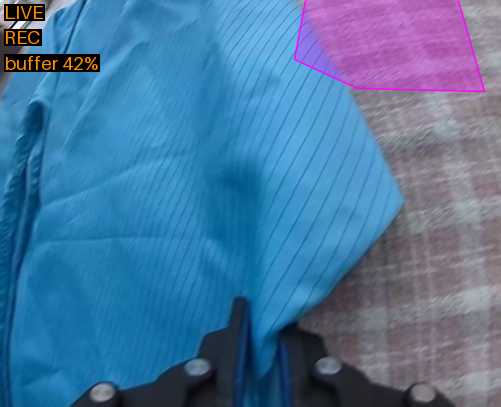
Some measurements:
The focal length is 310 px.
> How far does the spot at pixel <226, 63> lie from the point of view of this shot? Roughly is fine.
14 cm
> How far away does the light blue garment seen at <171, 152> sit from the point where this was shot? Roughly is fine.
16 cm
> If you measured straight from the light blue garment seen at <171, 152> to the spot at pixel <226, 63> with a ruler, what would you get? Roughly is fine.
6 cm
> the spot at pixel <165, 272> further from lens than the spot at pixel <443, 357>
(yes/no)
yes
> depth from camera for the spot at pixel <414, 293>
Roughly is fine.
10 cm
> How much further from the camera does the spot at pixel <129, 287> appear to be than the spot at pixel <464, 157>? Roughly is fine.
5 cm
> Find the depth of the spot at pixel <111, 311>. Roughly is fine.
16 cm
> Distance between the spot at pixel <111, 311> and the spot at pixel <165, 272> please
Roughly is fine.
5 cm
